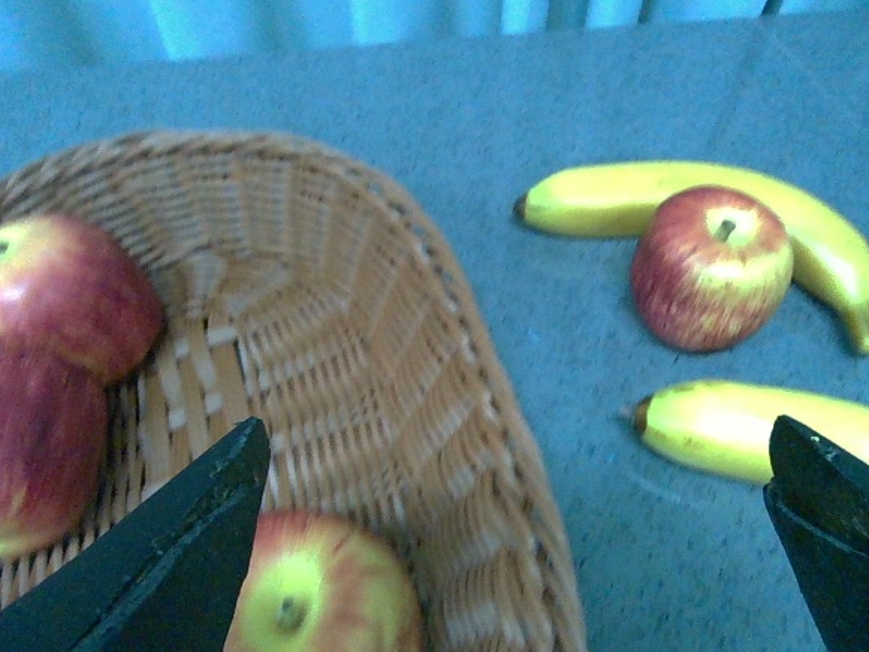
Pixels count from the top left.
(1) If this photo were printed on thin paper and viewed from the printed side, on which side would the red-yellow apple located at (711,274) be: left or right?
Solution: right
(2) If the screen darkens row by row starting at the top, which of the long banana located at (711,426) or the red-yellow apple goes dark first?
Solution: the red-yellow apple
